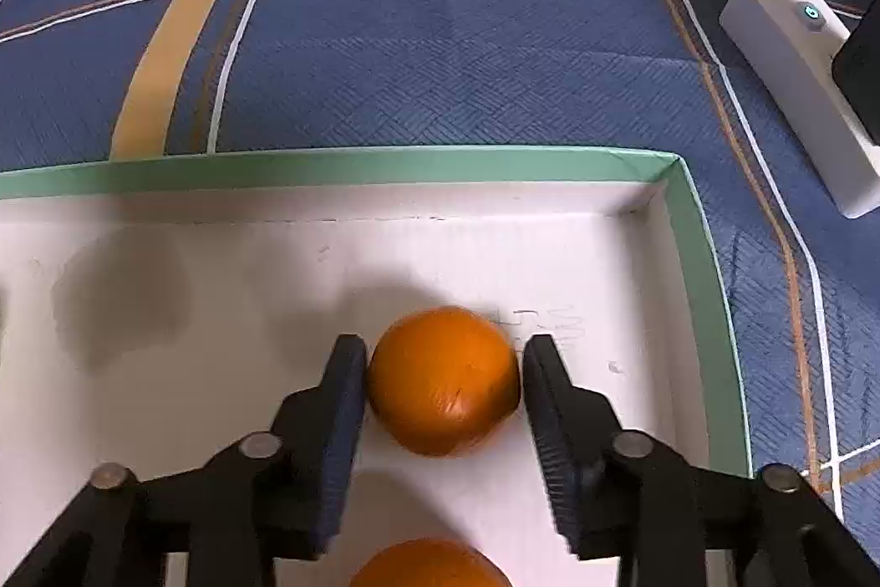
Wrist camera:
To reach the orange near (444, 380), does the white power strip need to go left or right, judging by the image?
left
When the orange near (444, 380) is moved over to the white power strip, does it end up farther from the camera or closer to it?
farther
From this view, does the orange near (444, 380) appear wider than 7.9 centimetres? (Y/N)
N
can you tell me if the white power strip is down or up from the orange near (444, 380) in the picture?
up
